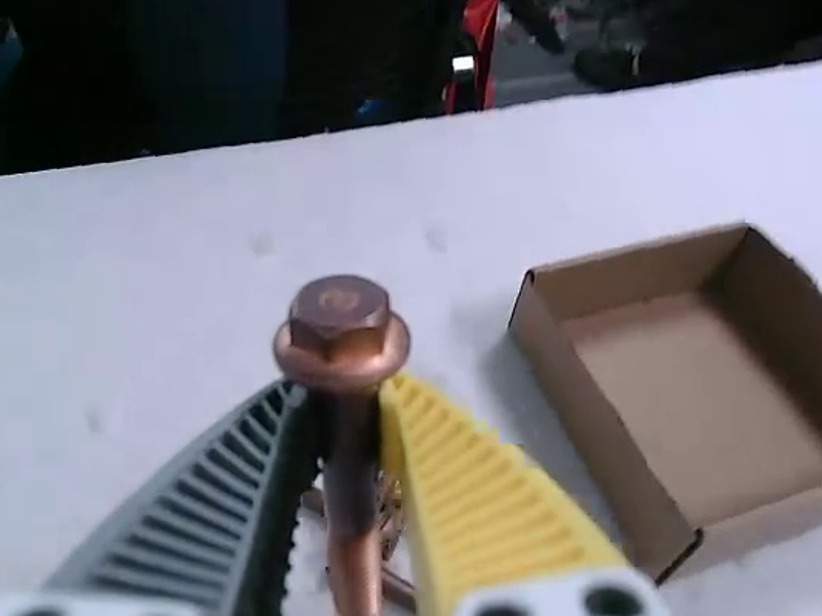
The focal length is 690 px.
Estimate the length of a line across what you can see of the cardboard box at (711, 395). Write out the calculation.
Actual size ~ 15.8 cm
Edge pixels: (650, 245), (772, 542)
Size in the image = sqrt((772 - 650)**2 + (542 - 245)**2) = 321 px
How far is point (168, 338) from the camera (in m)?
0.383
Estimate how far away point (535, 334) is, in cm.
36.9
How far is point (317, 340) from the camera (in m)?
0.105
